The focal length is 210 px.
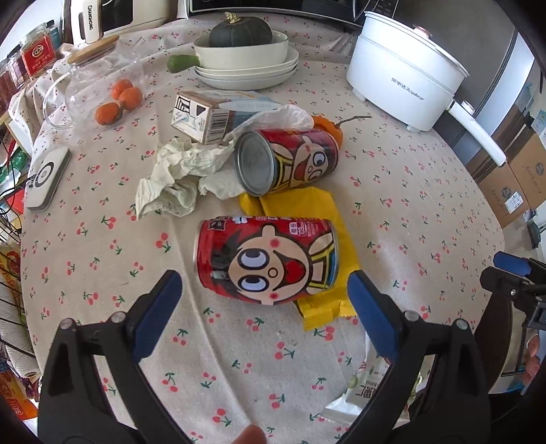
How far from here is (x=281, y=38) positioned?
0.246 meters

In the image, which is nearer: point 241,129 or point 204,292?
point 204,292

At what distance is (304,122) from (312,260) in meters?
0.133

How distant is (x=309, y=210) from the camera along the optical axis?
166 mm

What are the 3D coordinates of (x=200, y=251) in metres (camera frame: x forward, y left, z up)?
(0.114, 0.036, -0.021)

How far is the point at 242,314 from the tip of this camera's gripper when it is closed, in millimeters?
41

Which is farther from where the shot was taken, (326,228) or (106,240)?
(106,240)

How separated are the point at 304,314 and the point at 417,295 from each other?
0.111 meters

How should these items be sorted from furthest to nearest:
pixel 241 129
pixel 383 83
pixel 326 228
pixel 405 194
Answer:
pixel 383 83 → pixel 405 194 → pixel 241 129 → pixel 326 228

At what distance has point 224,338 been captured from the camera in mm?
129

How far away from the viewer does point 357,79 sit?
29.6 centimetres

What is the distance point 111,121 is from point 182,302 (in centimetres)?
25.8

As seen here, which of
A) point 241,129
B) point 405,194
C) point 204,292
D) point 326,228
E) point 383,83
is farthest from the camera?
point 383,83

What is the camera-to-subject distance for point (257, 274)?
0.363ft

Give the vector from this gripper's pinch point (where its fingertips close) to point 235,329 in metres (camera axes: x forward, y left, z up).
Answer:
(0.003, 0.020, -0.047)

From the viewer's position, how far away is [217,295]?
0.144 meters

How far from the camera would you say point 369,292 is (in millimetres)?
84

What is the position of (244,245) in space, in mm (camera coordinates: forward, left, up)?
(116, 11, -17)

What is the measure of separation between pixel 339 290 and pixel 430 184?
0.219 metres

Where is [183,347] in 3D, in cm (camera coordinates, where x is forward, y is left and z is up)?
(12.1, 5.8, -9.5)

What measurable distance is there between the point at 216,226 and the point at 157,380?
5.02 inches

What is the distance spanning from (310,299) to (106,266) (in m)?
0.169

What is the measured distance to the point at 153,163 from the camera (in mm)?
194

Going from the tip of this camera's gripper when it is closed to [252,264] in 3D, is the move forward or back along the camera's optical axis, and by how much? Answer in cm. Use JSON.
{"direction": "back", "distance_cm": 2.0}

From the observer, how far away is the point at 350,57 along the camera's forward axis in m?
0.390

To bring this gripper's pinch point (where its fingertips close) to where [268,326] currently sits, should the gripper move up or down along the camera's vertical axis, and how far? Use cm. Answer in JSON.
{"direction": "down", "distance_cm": 4.6}

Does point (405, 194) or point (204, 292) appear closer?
point (204, 292)
